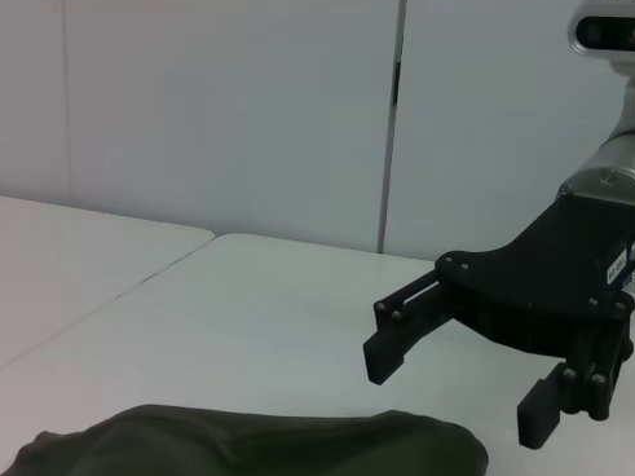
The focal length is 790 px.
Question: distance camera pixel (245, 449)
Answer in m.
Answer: 0.429 meters

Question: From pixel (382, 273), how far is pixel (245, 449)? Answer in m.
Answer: 0.336 meters

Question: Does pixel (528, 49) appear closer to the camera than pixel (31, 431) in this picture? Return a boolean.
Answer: false

